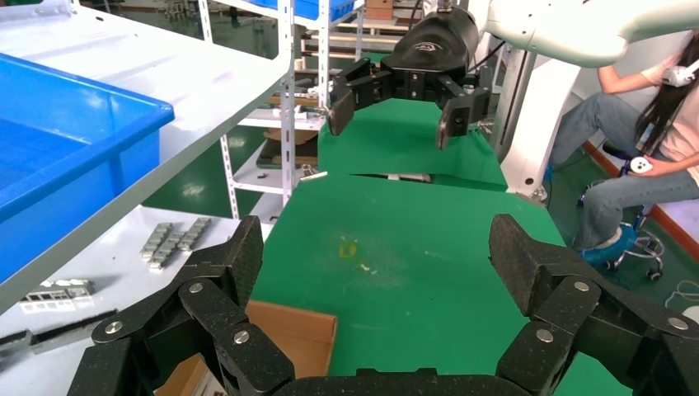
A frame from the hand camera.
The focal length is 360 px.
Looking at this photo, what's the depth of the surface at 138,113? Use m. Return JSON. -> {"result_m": 0.352}
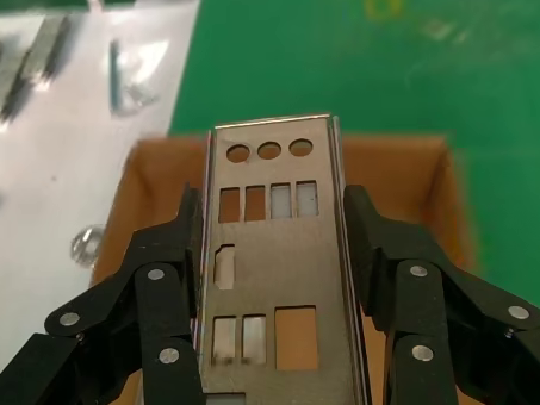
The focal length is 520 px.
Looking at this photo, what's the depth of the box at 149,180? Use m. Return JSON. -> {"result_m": 0.319}
